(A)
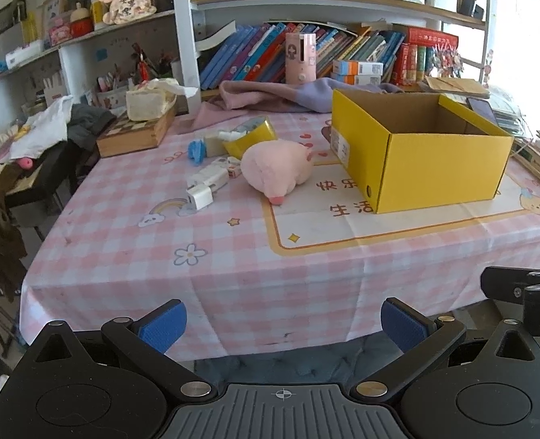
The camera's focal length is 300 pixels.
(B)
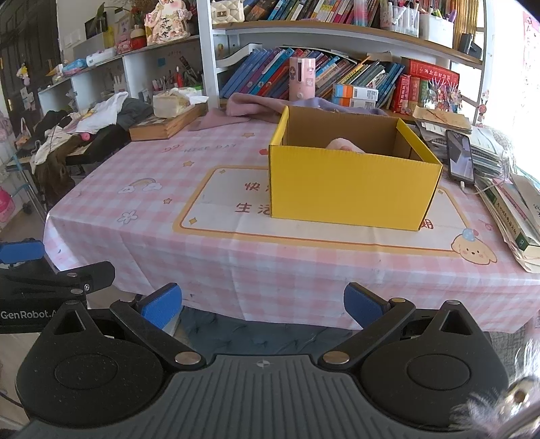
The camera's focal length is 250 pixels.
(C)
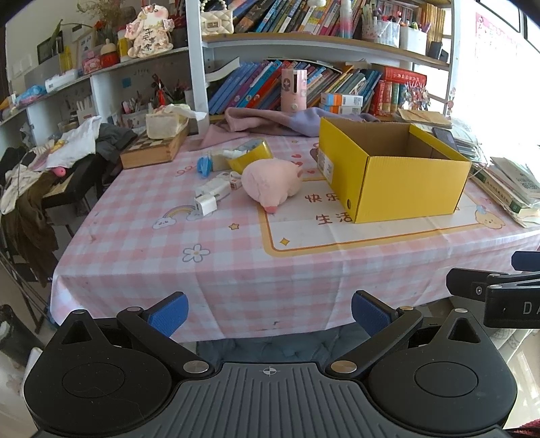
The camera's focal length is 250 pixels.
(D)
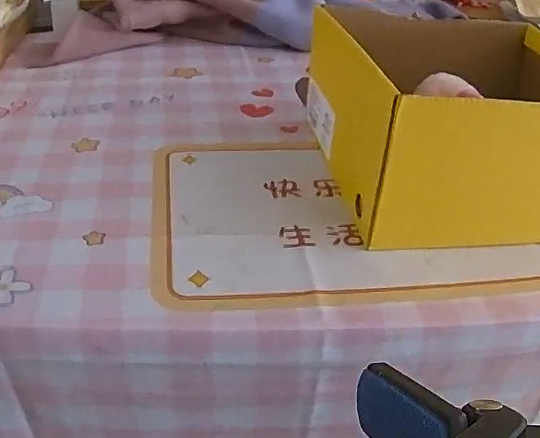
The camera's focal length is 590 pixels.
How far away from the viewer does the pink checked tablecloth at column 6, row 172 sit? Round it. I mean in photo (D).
Around 47 cm.
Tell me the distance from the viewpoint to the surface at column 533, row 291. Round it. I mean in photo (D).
The depth is 39 cm.
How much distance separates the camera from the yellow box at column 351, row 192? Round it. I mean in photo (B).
The yellow box at column 351, row 192 sits about 32 cm away.
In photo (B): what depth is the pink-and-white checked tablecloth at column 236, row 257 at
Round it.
Looks like 34 cm.
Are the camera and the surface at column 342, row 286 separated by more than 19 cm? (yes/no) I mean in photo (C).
Yes.
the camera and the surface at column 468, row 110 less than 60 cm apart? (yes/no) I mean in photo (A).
Yes.
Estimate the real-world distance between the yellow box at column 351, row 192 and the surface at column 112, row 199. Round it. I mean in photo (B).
About 44 cm apart.
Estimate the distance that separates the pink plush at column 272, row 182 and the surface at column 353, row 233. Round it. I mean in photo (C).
Looks like 15 cm.
